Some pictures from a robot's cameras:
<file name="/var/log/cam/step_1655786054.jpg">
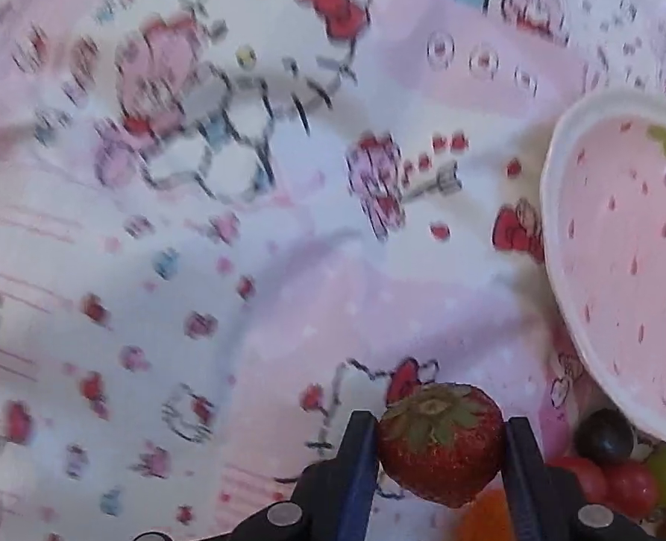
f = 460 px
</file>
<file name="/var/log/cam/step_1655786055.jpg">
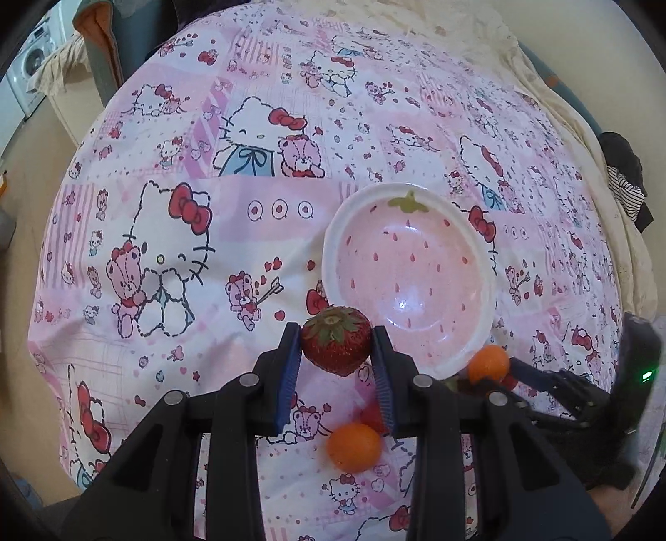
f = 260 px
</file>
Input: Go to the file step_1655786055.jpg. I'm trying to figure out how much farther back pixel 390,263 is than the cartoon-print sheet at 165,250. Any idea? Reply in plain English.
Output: The range offset of pixel 390,263 beyond the cartoon-print sheet at 165,250 is 0.079 meters.
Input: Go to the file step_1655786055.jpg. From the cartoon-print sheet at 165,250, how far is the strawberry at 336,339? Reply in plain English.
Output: The Euclidean distance from the cartoon-print sheet at 165,250 to the strawberry at 336,339 measures 0.159 meters.
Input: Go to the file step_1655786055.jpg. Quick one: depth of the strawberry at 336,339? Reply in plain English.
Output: The distance from the camera to the strawberry at 336,339 is 0.103 meters.
